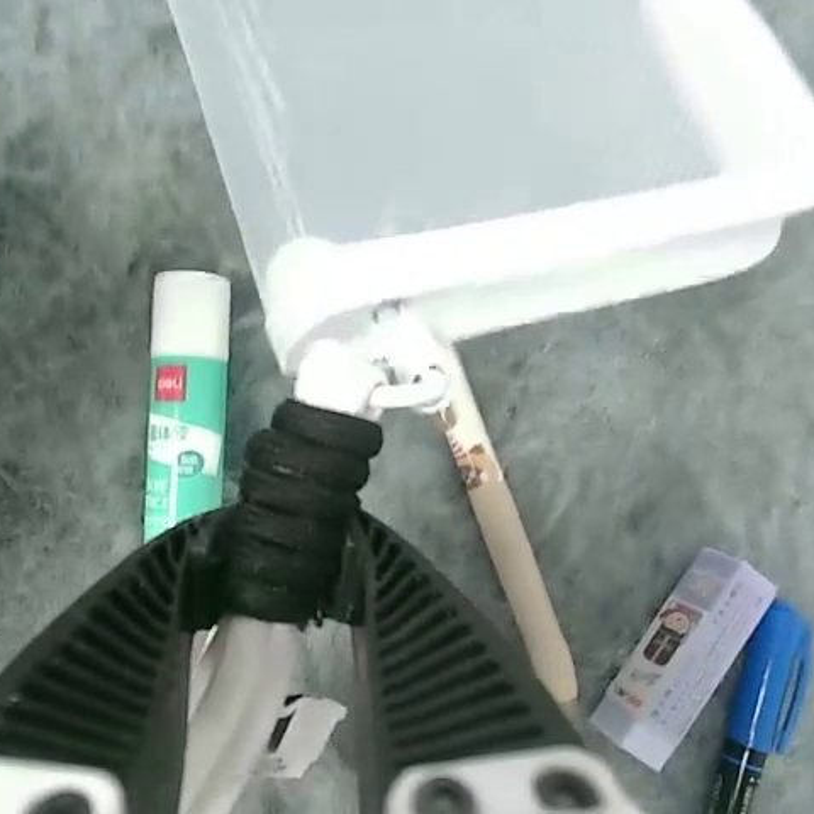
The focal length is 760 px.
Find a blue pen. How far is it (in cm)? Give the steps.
Position in the image: (775, 677)
Edge pixels: (733, 703), (797, 719)
Apparent size = √((797 − 733)² + (719 − 703)²) = 66 px
True size ≈ 1.9 cm
Distance from the camera = focal length × true size ÷ apparent size = 760 × 1.9 ÷ 66 = 21.9 cm
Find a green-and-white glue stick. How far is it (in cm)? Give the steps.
Position in the image: (190, 301)
Edge pixels: (151, 404), (224, 407)
Apparent size = √((224 − 151)² + (407 − 404)²) = 73 px
True size ≈ 1.9 cm
Distance from the camera = focal length × true size ÷ apparent size = 760 × 1.9 ÷ 73 = 19.8 cm
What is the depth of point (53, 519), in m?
0.206
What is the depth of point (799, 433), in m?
0.233
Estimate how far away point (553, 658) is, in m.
0.213
